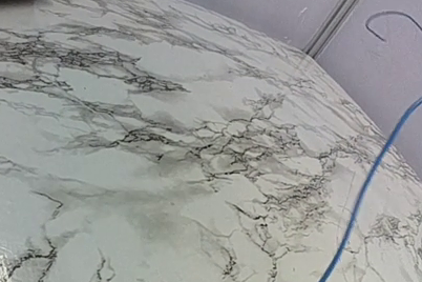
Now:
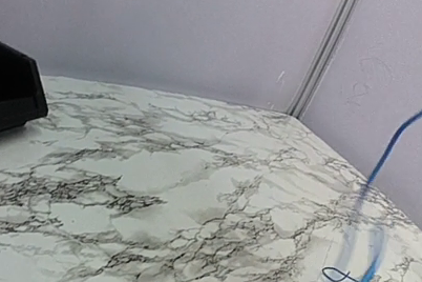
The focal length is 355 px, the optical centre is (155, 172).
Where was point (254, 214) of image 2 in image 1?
[280, 125]
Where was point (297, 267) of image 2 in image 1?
[325, 188]
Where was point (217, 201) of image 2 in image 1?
[243, 104]
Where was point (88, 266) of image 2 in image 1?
[101, 137]
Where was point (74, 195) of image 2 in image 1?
[87, 64]
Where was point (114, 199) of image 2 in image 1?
[133, 76]
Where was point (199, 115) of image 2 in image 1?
[220, 27]
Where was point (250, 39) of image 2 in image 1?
out of view
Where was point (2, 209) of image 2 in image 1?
[1, 65]
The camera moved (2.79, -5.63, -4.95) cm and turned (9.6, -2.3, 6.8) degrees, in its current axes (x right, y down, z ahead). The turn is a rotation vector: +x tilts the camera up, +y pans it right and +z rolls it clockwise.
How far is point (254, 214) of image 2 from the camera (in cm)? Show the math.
Match in image 1: (280, 125)
Lens distortion: too large to triangulate
Depth by eye ≈ 41.8 cm
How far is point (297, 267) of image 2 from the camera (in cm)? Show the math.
Match in image 1: (325, 188)
Lens distortion: too large to triangulate
Depth by eye ≈ 35.6 cm
